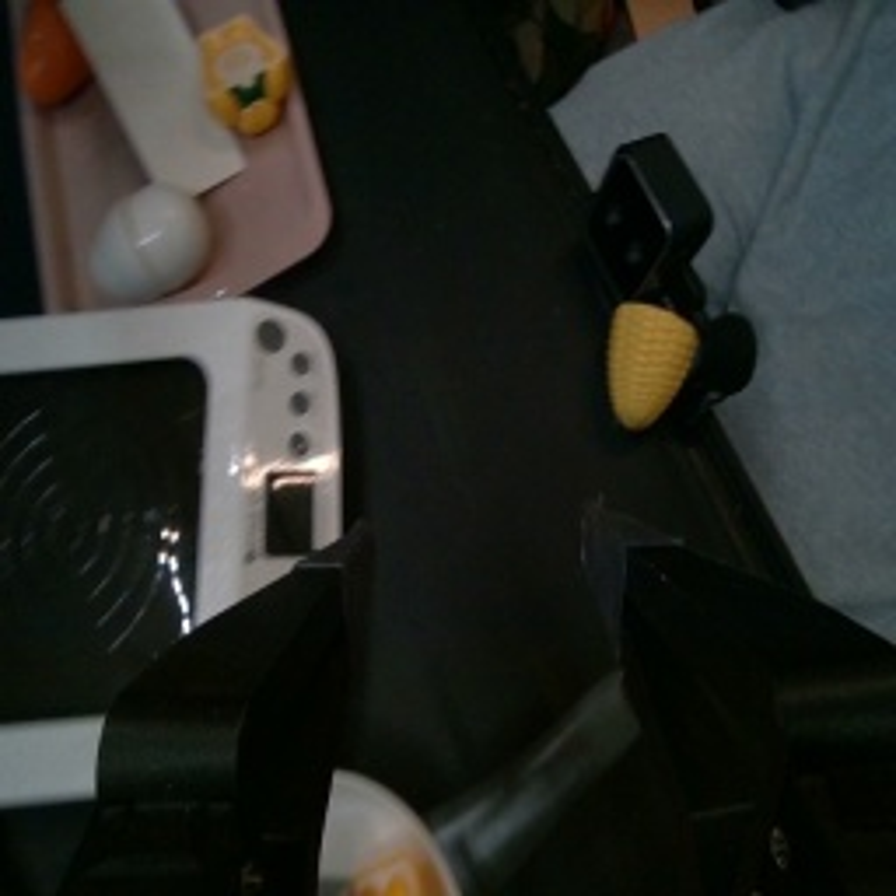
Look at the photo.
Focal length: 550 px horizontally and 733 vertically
Query: Output the position of the white egg relative to the camera: x, y, z in inches, axes x right, y down, z forward.
Result: (-5.6, -3.1, 10.5)
Query: Identify the black clamp-like fitting and give its position relative to the camera as x, y, z in inches, using the axes x right, y down, z forward.
Result: (3.8, -3.3, 9.5)
Query: Express the location of the corn relative to the camera as a 3D vector in inches, with the axes being x right, y down, z forward.
Result: (3.8, -1.2, 9.5)
